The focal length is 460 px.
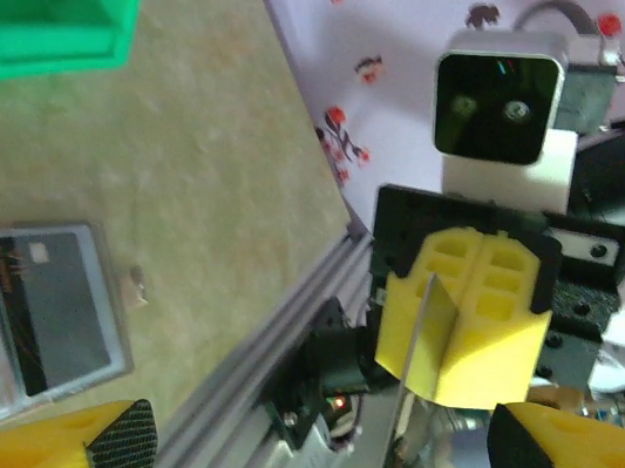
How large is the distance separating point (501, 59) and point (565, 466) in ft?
0.439

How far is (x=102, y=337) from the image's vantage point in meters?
0.283

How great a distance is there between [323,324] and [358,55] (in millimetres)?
407

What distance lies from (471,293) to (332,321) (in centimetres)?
42.2

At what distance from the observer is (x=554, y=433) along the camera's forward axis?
72 millimetres

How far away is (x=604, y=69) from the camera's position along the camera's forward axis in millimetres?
150

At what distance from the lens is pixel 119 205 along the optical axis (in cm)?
33.3

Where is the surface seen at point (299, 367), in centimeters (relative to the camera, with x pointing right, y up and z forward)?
(-1.3, -13.5, 46.0)

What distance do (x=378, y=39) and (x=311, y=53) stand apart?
0.104 m

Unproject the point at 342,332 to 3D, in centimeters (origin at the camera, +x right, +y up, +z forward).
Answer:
(3.1, -10.0, 46.5)

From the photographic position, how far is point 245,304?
1.409 feet

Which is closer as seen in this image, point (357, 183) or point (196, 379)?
point (196, 379)

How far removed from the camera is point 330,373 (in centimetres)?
45.0

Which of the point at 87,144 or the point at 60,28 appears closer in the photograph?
the point at 60,28

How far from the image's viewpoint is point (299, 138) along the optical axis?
0.638 metres

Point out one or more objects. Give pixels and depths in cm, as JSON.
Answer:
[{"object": "card", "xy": [415, 357], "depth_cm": 12.8}]

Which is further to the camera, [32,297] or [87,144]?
[87,144]

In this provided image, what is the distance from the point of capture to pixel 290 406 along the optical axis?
1.400 ft
